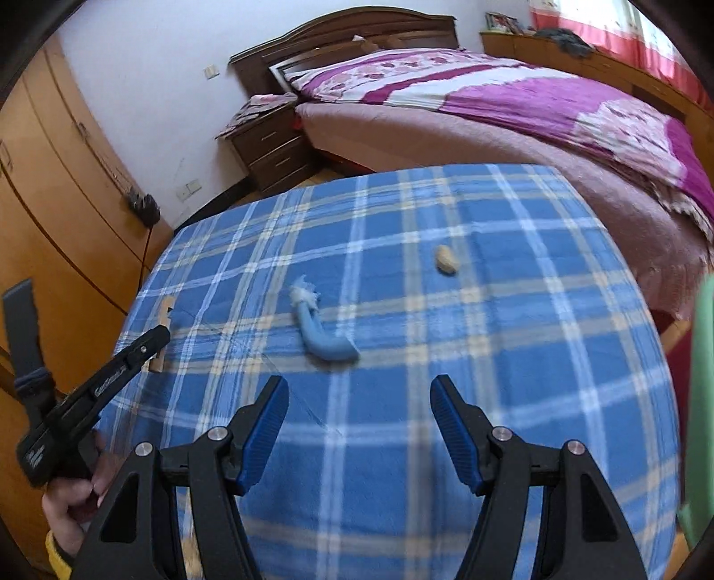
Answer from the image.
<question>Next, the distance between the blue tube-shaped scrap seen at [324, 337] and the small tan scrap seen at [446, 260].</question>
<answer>0.102 m.</answer>
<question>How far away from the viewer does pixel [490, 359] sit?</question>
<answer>0.146 m.</answer>
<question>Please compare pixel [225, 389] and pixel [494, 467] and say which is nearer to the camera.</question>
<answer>Pixel [494, 467].</answer>
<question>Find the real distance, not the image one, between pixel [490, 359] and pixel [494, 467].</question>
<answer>0.092 m.</answer>
